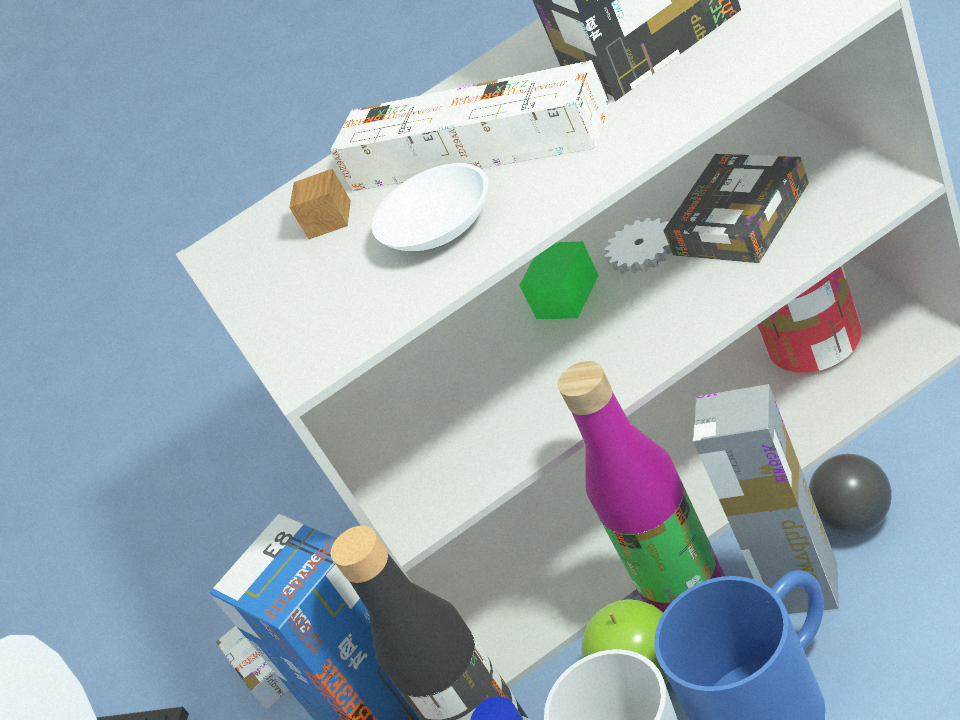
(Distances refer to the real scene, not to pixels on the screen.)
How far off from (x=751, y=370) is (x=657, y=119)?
31.3cm

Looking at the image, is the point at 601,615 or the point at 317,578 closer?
the point at 317,578

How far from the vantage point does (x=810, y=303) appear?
1.078 metres

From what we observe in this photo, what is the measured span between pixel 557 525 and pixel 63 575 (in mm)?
501

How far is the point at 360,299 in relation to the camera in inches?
35.43

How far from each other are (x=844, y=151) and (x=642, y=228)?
0.522 feet

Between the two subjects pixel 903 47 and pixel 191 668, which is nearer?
pixel 903 47

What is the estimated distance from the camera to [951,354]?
1087 millimetres

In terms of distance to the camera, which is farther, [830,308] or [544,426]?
[830,308]

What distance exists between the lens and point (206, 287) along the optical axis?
0.984 meters

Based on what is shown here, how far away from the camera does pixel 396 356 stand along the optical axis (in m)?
1.102

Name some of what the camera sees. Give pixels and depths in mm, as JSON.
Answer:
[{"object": "ball", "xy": [850, 494], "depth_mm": 973}, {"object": "bowl", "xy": [431, 207], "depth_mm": 937}]

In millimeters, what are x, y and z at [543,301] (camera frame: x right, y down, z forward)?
(46, -43, 1049)

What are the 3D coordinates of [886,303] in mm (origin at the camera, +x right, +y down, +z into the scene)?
(327, -45, 1154)

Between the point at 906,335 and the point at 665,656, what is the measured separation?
37.1cm

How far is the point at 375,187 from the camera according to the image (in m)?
0.992

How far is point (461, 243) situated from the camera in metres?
0.900

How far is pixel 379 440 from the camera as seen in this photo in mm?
1038
